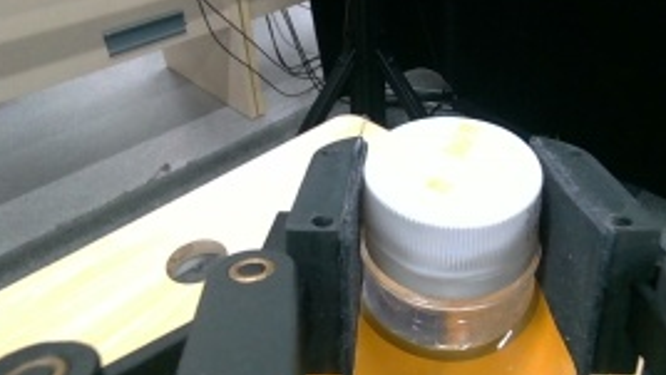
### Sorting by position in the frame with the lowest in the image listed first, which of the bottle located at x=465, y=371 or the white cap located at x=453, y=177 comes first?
the bottle

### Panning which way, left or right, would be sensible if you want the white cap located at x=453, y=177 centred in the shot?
right

